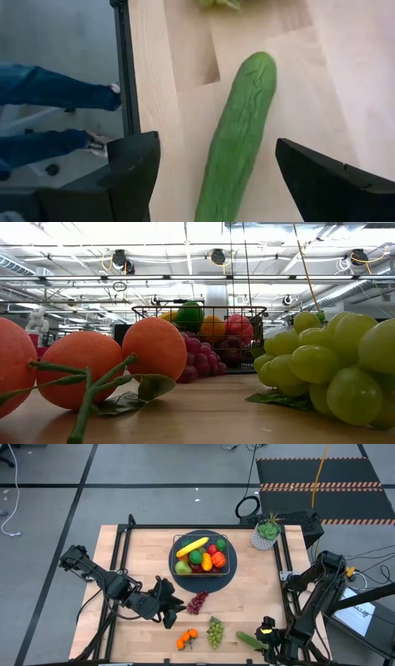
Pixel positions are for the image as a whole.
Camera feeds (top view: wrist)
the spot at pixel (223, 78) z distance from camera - 0.20 meters.
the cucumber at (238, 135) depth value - 0.15 meters.
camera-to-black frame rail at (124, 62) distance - 0.23 meters.
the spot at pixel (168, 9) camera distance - 0.23 meters.
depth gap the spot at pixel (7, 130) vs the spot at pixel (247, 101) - 1.22 meters.
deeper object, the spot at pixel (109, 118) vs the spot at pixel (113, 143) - The spot at pixel (109, 118).
